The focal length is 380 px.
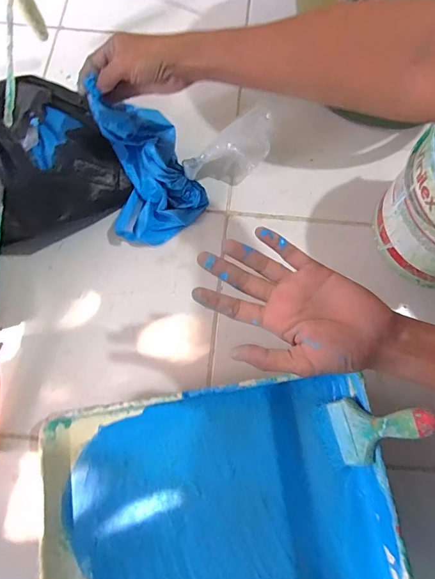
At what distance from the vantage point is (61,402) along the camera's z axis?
0.50 m

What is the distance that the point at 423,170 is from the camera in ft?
1.24

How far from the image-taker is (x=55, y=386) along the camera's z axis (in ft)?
1.67

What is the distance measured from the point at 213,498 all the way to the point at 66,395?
22.0 cm

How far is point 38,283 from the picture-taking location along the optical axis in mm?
539

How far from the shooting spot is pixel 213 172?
0.56 meters

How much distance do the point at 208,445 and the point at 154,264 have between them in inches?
9.61

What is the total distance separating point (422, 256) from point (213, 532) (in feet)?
1.33

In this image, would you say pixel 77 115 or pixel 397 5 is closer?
pixel 397 5

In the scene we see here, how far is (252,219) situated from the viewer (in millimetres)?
547

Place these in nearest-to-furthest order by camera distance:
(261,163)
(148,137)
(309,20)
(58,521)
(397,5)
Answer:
1. (397,5)
2. (309,20)
3. (58,521)
4. (148,137)
5. (261,163)

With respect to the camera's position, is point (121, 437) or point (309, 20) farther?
point (121, 437)

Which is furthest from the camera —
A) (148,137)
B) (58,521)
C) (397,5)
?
(148,137)

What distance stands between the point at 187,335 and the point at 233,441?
0.472 feet

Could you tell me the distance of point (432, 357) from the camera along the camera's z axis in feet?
0.92

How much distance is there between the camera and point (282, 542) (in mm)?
434

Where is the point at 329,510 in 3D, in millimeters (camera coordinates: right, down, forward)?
(132, 258, 446)

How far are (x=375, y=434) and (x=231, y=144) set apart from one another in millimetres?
400

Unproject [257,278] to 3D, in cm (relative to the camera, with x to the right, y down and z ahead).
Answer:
(3.5, -1.0, 32.2)

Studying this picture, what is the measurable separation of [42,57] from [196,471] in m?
0.68

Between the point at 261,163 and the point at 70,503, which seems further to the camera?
the point at 261,163

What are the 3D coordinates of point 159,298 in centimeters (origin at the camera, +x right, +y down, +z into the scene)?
(-7.7, 1.0, 52.4)

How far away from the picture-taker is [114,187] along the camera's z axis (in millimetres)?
521
